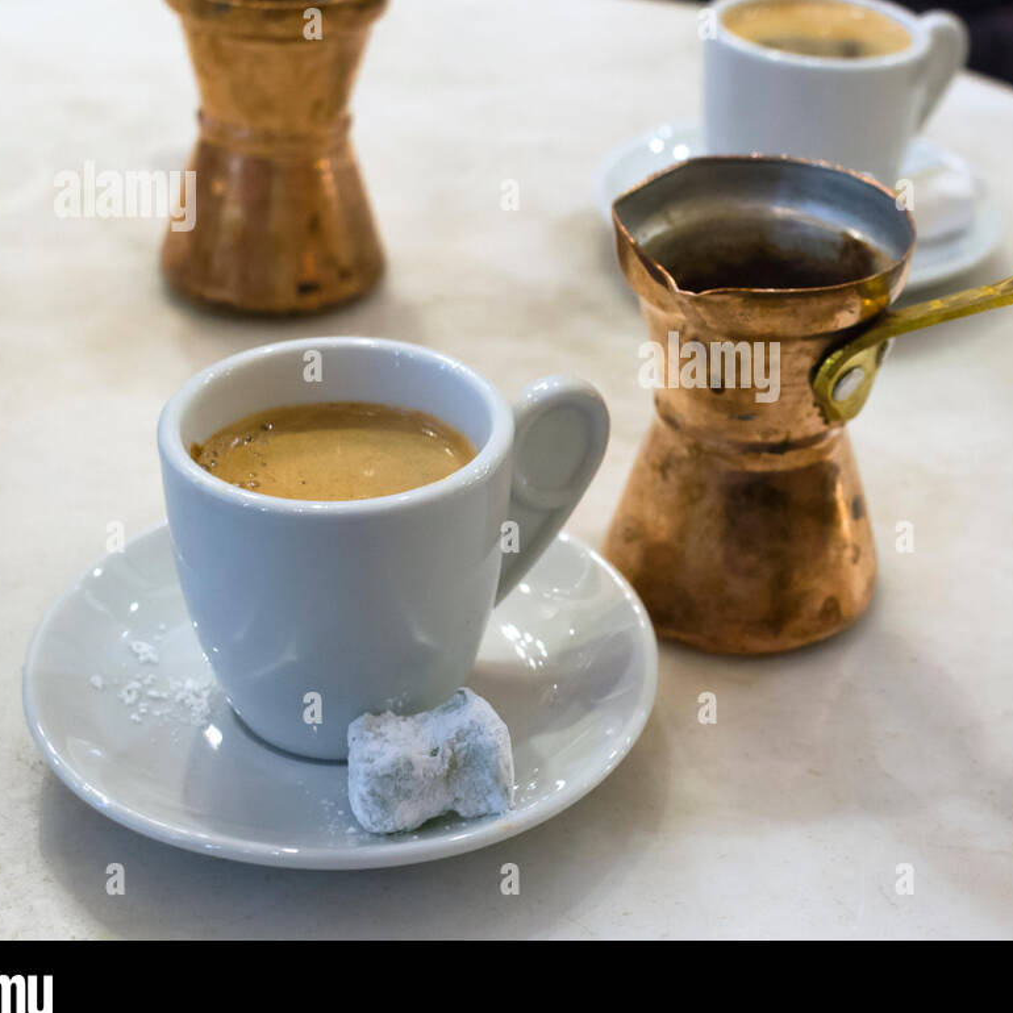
[INFO] measured depth of the copper coffee pot at pixel 829,328: 0.51 metres
[INFO] the white saucer at pixel 299,803 observed depth: 0.48 metres
[INFO] the white ceramic cup at pixel 366,557 distance from viewpoint: 0.47 metres
[INFO] the white saucer at pixel 299,803–the second white cup at pixel 828,86 distance: 0.28 metres
[INFO] more remote of the second white cup at pixel 828,86 and the powdered sugar cube at pixel 429,763: the second white cup
[INFO] the copper coffee pot at pixel 829,328 distance from the powdered sugar cube at pixel 429,763: 0.12 metres
[INFO] far object pixel 205,295 vs pixel 768,383: pixel 205,295
